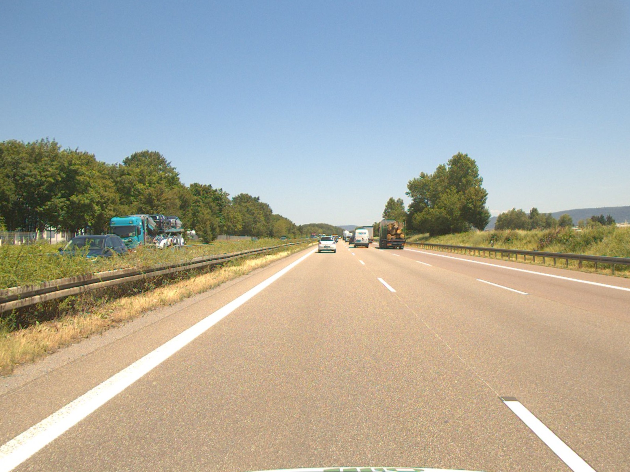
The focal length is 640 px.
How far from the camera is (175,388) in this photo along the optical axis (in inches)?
252

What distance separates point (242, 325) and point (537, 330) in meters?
4.94

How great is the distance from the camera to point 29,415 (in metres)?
5.49

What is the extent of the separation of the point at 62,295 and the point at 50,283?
0.74m

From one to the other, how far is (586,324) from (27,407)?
30.4 feet

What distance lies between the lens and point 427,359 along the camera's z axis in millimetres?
7910

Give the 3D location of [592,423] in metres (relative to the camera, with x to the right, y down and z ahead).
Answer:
(2.31, 1.49, 5.22)

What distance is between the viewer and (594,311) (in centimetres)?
1333

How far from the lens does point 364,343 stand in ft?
29.6

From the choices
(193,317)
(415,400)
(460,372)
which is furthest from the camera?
(193,317)

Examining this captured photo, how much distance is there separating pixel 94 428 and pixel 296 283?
15.4 m

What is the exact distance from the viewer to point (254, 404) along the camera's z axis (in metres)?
5.89

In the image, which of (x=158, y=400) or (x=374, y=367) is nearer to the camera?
(x=158, y=400)

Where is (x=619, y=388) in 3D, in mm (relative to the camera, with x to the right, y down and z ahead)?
(3159, 1515, 6495)

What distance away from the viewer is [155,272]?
1675 centimetres

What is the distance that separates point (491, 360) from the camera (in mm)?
7815

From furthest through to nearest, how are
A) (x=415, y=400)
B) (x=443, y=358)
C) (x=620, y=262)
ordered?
(x=620, y=262)
(x=443, y=358)
(x=415, y=400)

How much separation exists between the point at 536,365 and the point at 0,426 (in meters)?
5.70

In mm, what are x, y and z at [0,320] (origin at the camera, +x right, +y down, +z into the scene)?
(-4395, 1131, 9094)

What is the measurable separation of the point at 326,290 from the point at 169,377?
11.1 metres

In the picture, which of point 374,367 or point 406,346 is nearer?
point 374,367

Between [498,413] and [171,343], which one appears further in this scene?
[171,343]

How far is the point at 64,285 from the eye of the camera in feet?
36.0
